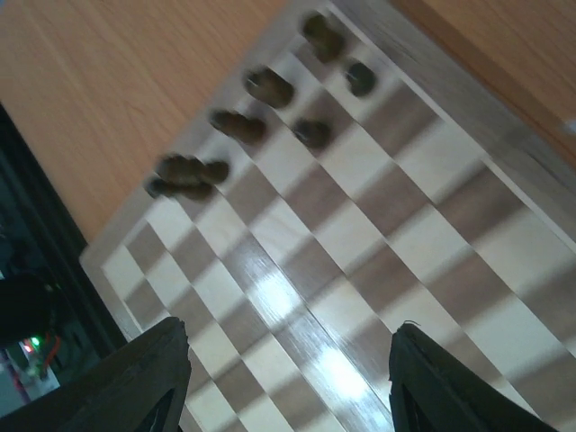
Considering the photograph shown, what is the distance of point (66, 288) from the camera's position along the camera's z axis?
33.3 cm

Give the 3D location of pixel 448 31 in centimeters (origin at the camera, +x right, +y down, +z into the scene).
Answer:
(9.0, -10.3, 19.5)

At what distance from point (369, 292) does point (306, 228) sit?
51 millimetres

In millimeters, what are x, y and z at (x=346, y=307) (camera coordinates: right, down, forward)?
(33, 52, 201)

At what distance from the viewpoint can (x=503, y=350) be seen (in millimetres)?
171

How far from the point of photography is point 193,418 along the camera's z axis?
0.251m

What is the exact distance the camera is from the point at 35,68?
33.3 cm

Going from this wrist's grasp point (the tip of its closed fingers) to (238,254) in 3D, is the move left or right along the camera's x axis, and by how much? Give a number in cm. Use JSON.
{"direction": "left", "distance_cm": 3.3}

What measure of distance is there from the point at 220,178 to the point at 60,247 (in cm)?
22.1

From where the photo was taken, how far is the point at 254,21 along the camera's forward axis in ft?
0.793

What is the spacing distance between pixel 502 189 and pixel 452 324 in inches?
2.83

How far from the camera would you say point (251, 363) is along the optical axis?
0.228 meters

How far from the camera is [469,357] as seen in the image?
17.8 centimetres

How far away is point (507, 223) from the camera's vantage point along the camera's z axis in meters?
0.167

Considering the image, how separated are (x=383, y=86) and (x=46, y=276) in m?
0.347

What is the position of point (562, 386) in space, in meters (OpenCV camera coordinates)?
(0.128, 0.080, 0.163)

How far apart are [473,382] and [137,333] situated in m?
0.261

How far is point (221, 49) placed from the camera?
253mm

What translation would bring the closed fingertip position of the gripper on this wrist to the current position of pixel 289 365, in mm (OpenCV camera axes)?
(0, 59, 122)

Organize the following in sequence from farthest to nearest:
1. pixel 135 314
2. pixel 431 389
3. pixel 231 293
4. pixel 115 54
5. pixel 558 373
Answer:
pixel 115 54, pixel 135 314, pixel 231 293, pixel 558 373, pixel 431 389

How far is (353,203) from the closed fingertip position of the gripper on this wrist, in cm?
11.4

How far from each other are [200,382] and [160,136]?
0.614 feet

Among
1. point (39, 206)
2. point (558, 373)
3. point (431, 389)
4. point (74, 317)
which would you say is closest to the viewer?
point (431, 389)

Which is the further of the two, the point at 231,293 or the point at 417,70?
the point at 231,293

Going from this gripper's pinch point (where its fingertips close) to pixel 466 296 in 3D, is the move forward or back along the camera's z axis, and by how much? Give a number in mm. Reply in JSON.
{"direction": "forward", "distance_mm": 81}

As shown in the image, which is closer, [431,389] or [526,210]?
[431,389]
